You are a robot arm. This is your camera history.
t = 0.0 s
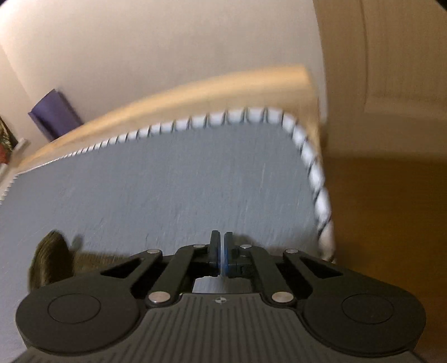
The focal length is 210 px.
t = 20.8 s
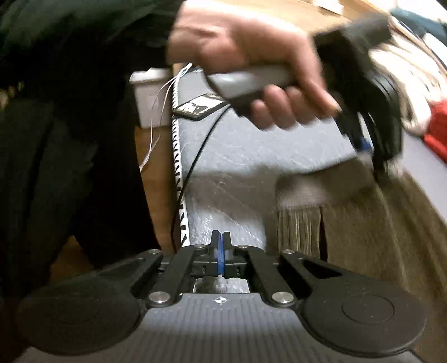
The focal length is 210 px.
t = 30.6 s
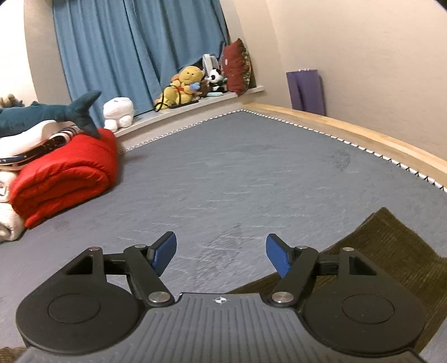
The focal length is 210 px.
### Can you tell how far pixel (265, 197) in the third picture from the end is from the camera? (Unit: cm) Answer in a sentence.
It's 22.7 centimeters away.

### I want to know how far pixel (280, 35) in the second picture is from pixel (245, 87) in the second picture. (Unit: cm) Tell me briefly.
6.2 centimeters or so.

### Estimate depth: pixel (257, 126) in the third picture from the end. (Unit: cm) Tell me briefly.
Looks like 31.6 centimeters.

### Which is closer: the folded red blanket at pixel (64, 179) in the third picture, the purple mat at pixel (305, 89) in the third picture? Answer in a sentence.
The folded red blanket is closer to the camera.

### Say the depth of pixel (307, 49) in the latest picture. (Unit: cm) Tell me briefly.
About 104.1 centimeters from the camera.

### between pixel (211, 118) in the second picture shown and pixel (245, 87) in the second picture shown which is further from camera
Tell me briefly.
Pixel (211, 118) in the second picture shown, by depth.

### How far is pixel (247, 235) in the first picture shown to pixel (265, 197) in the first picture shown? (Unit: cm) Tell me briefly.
Looks like 4.9 centimeters.

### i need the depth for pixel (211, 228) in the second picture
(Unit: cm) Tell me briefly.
Roughly 27.7 centimeters from the viewpoint.

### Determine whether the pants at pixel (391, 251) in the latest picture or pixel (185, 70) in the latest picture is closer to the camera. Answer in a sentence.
Pretty sure it's the pants at pixel (391, 251) in the latest picture.

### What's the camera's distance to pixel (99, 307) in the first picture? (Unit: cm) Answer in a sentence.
Its depth is about 4.6 centimeters.

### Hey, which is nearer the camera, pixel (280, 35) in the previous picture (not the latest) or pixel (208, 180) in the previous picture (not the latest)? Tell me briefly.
Going with pixel (280, 35) in the previous picture (not the latest).

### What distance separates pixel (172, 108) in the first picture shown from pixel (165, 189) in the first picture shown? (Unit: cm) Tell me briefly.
About 18.5 centimeters apart.

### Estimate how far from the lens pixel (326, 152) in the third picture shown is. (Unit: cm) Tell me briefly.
63.8 centimeters.

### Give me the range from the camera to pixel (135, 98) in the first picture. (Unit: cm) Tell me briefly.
Somewhere near 85.6 centimeters.

